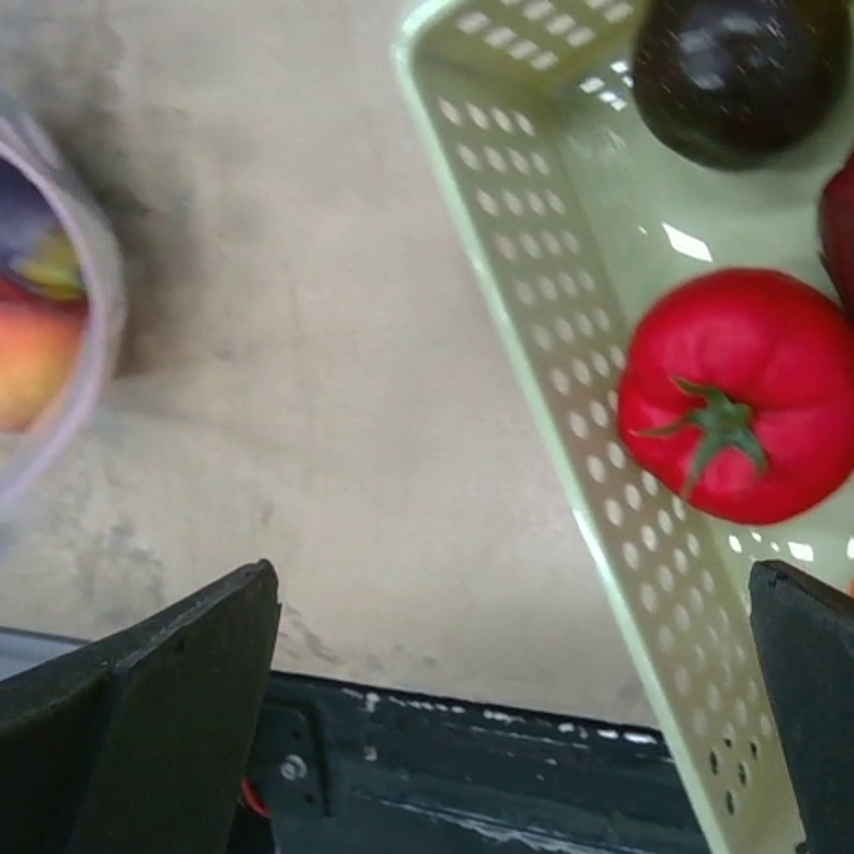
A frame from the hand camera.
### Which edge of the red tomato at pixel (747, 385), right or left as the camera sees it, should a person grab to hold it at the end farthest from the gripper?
right

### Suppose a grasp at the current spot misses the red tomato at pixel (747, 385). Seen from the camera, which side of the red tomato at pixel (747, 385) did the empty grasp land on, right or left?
left

